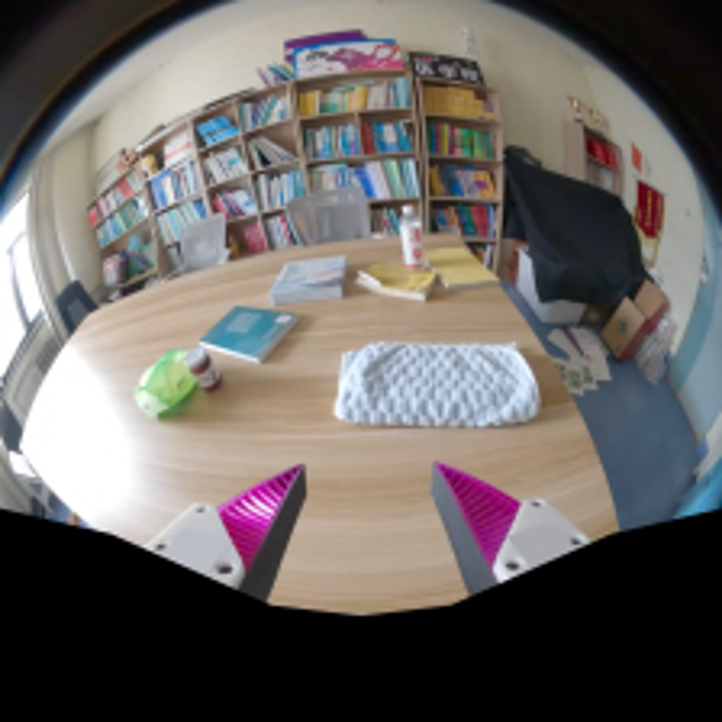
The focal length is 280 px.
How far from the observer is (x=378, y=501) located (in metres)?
0.367

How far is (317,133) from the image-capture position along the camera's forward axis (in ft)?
4.780

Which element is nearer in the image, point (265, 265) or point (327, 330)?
point (327, 330)

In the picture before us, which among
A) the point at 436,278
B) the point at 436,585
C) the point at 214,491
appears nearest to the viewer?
the point at 436,585

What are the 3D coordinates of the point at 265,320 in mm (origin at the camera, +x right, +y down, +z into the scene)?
(-252, -105, 711)

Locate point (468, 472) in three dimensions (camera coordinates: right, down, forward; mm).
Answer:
(161, 168, 379)

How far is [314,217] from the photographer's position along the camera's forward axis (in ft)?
4.624

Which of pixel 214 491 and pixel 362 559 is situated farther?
pixel 214 491

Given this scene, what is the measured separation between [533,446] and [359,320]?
48.5 cm

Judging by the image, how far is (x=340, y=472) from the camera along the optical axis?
16.09 inches

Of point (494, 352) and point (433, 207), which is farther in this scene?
point (433, 207)

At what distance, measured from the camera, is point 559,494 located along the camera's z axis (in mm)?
314

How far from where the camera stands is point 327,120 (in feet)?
4.576

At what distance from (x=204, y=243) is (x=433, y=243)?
70.48 inches

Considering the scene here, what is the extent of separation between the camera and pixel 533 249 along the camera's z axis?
5.064 ft

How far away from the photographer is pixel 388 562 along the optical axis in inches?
11.70

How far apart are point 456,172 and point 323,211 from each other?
1.097 metres

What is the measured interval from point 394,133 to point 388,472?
6.761ft

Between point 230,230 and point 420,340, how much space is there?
207.4cm

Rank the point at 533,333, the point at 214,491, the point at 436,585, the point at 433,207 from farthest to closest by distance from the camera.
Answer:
the point at 433,207, the point at 533,333, the point at 214,491, the point at 436,585

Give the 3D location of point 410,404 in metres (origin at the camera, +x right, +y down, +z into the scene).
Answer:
(0.080, 0.071, 0.449)

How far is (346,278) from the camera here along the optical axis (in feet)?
2.833

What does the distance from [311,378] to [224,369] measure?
0.235 metres
